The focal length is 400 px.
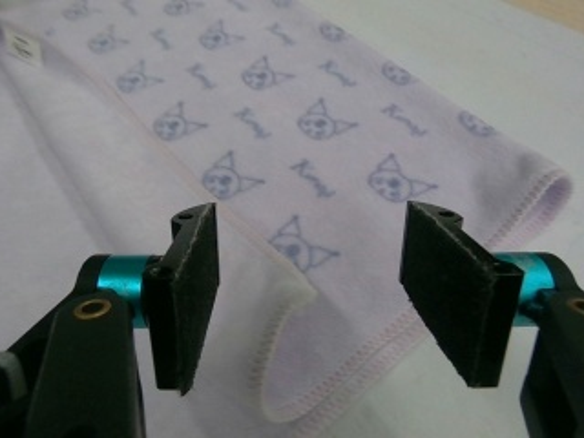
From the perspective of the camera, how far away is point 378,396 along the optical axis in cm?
14.7

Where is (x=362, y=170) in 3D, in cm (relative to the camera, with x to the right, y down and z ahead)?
(3.5, -2.4, 20.1)

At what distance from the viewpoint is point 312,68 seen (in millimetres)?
243

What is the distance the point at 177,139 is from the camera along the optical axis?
0.217 meters

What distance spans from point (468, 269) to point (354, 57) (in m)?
0.202

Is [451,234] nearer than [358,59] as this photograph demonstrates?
Yes

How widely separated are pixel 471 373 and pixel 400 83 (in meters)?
0.192

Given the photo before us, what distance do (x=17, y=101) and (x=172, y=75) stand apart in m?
0.101

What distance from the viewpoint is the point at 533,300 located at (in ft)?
0.253

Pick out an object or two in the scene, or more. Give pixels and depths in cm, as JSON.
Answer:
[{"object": "small white label", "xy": [20, 44], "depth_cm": 27.6}]

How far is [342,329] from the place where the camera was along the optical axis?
6.32 inches

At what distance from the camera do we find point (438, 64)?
24.1 centimetres

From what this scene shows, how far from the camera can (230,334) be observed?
0.525 ft

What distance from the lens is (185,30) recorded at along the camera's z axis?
272 mm

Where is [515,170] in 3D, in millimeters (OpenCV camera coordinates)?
(109, -24, 199)

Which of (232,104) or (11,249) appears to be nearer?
(11,249)
